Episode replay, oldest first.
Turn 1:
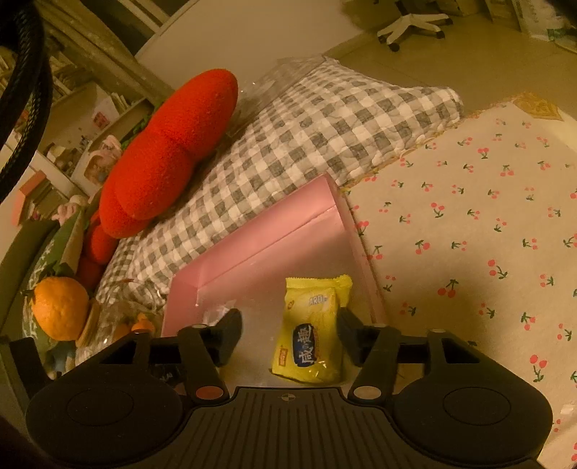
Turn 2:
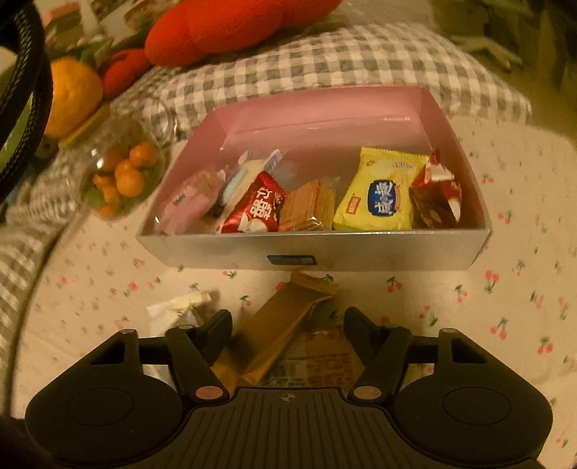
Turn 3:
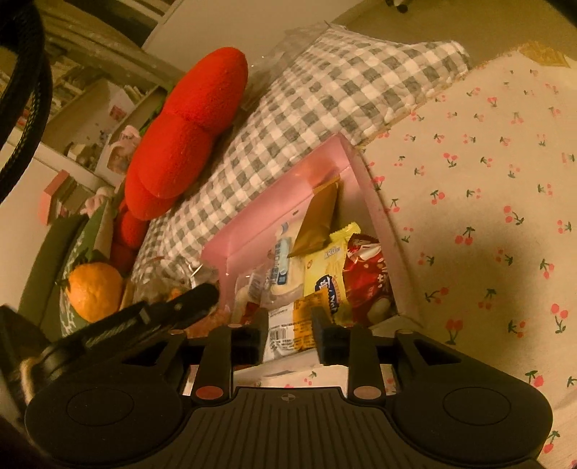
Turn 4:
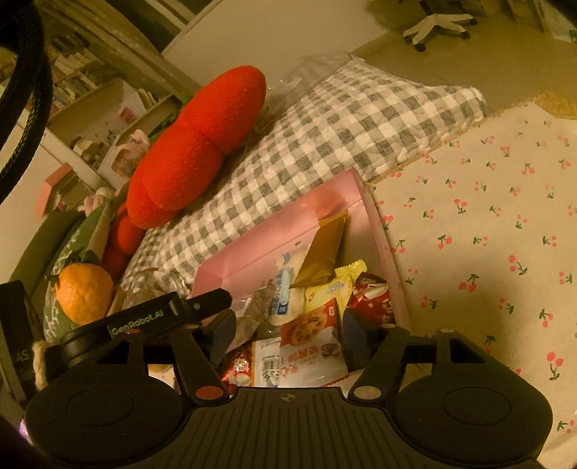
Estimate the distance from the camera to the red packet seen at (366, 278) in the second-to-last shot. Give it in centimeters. 17.3 cm
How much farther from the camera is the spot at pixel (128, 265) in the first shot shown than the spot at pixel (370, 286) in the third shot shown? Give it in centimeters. 38.4 cm
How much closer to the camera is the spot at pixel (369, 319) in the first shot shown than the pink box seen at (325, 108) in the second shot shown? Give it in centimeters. 8.0 cm
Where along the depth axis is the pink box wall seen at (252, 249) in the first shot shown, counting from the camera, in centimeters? 32.9 cm
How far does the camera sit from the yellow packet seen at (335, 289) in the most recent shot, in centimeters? 21.3 cm
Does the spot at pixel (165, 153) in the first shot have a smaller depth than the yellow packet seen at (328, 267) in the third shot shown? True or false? false
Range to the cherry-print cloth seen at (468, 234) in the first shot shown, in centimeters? 18.2 cm
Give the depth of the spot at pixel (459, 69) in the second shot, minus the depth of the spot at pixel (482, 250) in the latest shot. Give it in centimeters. 6.4 cm
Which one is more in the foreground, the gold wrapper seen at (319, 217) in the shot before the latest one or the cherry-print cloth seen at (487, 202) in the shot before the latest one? the cherry-print cloth
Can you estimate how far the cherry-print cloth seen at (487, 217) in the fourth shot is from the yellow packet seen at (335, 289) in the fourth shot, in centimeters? 14.5 cm
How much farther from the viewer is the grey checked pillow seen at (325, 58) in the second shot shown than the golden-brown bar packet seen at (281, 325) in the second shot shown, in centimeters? 12.3 cm
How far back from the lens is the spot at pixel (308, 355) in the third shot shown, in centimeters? 17.1 cm
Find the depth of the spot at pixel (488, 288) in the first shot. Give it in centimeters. 15.2 cm
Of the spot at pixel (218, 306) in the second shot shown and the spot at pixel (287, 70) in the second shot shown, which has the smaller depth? the spot at pixel (218, 306) in the second shot shown
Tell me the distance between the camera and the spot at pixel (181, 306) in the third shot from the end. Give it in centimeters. 18.4 cm
